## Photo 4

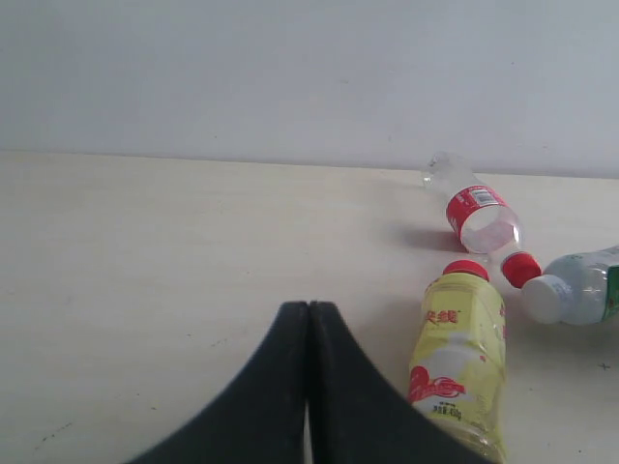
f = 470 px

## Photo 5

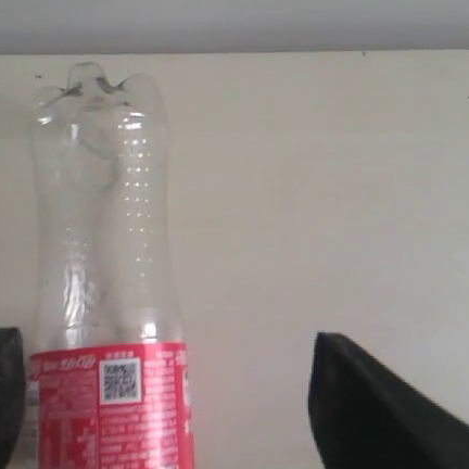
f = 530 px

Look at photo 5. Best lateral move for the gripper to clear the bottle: right.
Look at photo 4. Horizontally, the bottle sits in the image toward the right.
